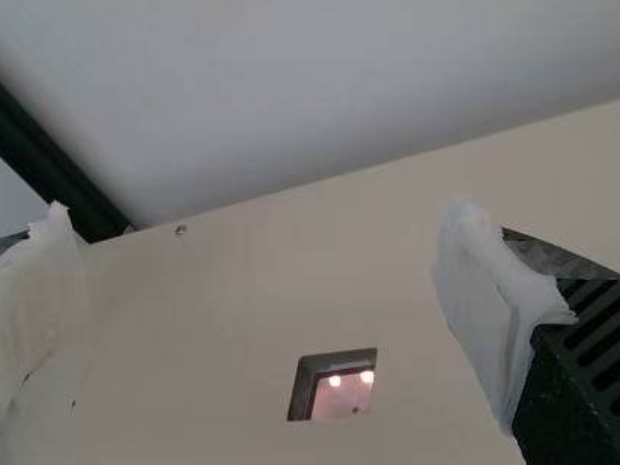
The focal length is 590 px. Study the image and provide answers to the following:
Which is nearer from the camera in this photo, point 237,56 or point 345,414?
point 345,414

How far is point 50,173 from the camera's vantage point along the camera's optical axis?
0.663 meters

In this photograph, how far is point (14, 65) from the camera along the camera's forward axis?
1.994 feet

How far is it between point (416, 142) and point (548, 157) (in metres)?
0.150

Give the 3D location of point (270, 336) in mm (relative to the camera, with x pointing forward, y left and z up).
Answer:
(461, 31, -81)

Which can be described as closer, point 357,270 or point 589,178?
point 589,178

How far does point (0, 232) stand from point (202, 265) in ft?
1.345

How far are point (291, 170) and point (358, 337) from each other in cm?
26.0

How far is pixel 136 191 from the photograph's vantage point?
2.322ft

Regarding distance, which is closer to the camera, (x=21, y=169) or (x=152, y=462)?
(x=152, y=462)

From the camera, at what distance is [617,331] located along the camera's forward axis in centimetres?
8.2

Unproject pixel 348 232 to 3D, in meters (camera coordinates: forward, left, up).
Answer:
(0.500, -0.032, 0.000)

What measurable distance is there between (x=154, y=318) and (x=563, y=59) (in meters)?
0.422

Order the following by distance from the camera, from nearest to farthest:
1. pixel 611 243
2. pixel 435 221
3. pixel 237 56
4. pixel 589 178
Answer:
pixel 611 243 → pixel 589 178 → pixel 435 221 → pixel 237 56

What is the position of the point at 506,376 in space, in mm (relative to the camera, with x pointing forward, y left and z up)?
(94, -31, -23)

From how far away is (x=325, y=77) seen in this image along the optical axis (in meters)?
0.548

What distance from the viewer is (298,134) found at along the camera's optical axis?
0.599 m

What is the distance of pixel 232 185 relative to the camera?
666mm

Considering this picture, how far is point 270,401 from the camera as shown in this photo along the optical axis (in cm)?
41.7

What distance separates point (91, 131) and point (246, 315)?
310 mm

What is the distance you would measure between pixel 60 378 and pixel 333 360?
294 mm

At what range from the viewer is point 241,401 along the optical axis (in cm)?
42.8

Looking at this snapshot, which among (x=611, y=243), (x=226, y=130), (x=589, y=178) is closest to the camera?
(x=611, y=243)
